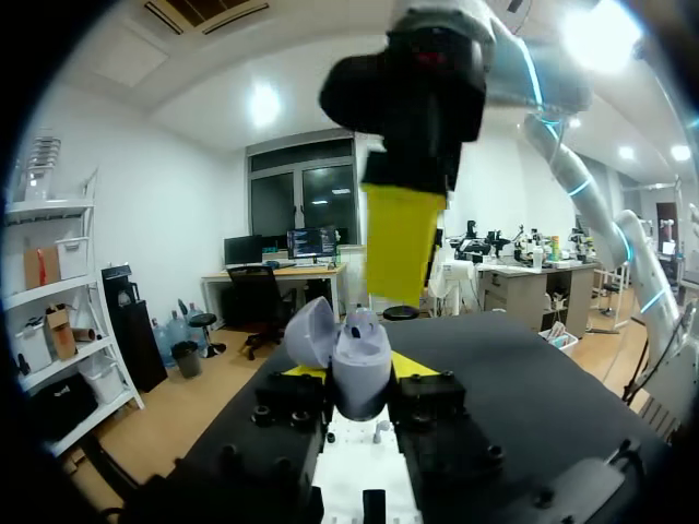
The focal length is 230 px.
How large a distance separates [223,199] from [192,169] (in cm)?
69.1

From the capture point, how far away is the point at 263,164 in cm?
295.6

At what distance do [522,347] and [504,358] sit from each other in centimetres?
7.5

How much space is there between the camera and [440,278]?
3.931 feet

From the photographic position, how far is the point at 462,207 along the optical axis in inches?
97.04

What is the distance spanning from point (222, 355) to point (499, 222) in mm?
3366

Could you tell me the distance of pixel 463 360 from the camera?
416 millimetres

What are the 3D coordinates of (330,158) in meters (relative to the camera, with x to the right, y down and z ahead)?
(-0.402, -1.474, 2.876)

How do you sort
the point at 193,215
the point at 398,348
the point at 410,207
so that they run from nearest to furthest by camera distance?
the point at 410,207
the point at 398,348
the point at 193,215

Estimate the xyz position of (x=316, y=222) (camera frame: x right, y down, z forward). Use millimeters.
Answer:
(-587, -602, 3017)

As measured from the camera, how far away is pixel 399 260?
7.4 cm

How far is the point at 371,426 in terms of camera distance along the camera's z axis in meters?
0.265

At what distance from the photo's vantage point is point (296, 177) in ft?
9.674

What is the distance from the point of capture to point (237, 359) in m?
1.789

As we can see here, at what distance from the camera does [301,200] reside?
298.6 centimetres

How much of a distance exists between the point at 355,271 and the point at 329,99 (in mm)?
2662

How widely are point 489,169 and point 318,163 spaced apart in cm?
225.0

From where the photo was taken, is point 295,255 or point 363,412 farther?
point 295,255

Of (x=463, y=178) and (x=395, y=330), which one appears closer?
(x=395, y=330)

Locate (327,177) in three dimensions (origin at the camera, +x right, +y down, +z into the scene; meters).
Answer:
(-0.442, -1.208, 2.917)

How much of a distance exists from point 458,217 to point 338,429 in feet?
8.736

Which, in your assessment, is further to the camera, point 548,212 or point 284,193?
point 284,193

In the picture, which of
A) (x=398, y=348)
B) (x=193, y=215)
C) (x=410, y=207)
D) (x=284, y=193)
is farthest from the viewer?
(x=284, y=193)
